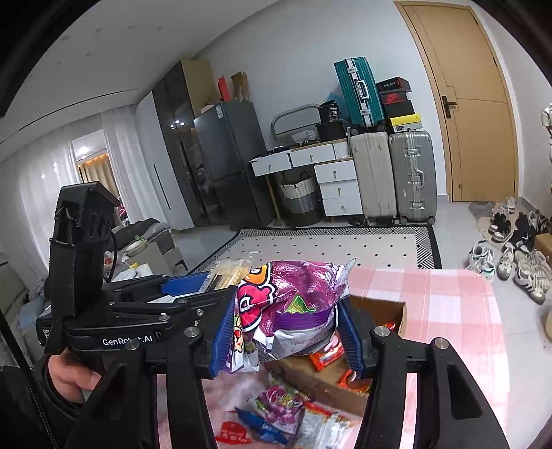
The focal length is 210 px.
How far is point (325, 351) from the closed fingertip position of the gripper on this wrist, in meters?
0.314

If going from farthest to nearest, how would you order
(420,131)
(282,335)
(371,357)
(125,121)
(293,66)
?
(125,121), (293,66), (420,131), (282,335), (371,357)

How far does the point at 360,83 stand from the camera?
1747 mm

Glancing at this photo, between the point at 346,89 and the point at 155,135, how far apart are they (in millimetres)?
3139

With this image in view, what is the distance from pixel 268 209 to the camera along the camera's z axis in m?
2.841

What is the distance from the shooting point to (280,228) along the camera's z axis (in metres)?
2.773

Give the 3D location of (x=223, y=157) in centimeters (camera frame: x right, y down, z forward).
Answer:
(-77.3, -102.8, 251.8)

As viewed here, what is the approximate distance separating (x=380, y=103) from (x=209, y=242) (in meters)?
2.905

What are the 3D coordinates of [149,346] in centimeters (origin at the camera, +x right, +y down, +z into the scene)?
(-5.3, 4.3, 6.3)

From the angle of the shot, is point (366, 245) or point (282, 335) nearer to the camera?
point (282, 335)

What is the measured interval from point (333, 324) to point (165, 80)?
3908 millimetres

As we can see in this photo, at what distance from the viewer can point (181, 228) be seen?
3.667 metres

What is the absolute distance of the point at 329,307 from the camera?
99 millimetres

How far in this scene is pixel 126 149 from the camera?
294.4 cm

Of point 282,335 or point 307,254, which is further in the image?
point 307,254

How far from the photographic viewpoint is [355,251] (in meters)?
1.929

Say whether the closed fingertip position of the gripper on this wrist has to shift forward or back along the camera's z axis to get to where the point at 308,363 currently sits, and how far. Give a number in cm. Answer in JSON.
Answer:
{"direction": "forward", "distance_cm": 24.4}

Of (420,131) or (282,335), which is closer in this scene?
(282,335)

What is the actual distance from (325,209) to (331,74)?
177.5 cm

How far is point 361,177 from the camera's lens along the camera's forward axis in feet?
7.125

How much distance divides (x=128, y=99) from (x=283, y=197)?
355.8 cm

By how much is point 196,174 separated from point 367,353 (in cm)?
339.6

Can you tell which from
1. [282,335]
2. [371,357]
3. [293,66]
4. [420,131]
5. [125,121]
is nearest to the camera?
[371,357]

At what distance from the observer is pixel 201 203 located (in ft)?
10.637

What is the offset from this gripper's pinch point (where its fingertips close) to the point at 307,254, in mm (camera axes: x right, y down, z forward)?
(227, 130, 1927)

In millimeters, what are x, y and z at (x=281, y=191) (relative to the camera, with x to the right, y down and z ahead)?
(-26, -578, 2605)

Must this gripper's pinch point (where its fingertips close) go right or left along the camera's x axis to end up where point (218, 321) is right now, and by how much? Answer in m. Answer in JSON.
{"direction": "left", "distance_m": 0.029}
